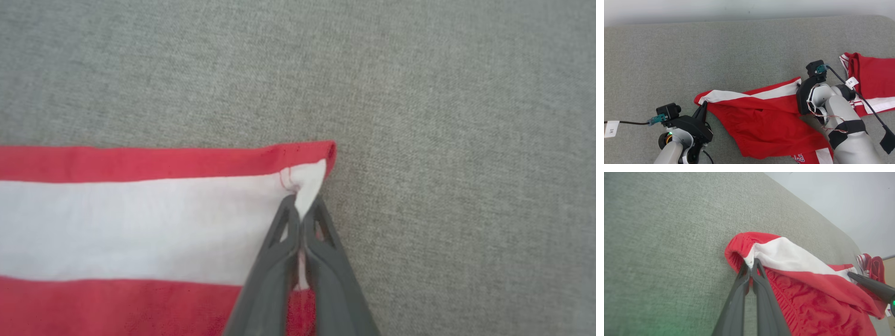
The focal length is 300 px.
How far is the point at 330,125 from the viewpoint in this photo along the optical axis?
0.12 metres

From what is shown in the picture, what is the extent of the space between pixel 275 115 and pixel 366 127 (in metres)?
0.04

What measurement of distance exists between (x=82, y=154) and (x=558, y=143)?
7.54 inches

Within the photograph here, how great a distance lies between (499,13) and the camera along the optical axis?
133 millimetres

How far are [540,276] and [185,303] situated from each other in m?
0.13

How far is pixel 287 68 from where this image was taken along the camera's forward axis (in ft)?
0.41

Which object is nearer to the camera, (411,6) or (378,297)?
(378,297)

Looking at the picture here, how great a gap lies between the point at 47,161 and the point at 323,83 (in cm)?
11.3

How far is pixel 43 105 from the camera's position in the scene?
12.3cm

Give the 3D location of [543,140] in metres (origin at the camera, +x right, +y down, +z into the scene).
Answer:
(0.100, -0.012, 0.115)

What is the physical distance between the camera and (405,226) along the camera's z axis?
0.11 meters

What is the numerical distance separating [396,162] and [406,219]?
0.02 m

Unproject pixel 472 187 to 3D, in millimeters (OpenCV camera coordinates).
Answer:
(68, 7, 110)

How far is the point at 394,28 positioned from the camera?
131 millimetres

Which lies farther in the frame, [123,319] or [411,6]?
[411,6]

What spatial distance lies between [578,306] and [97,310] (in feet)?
0.59

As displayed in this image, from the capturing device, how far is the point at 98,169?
11.7 cm

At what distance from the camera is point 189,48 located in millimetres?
129

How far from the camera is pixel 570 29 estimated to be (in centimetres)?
13.1

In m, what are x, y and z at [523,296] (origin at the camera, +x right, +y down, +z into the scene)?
(0.084, 0.047, 0.100)
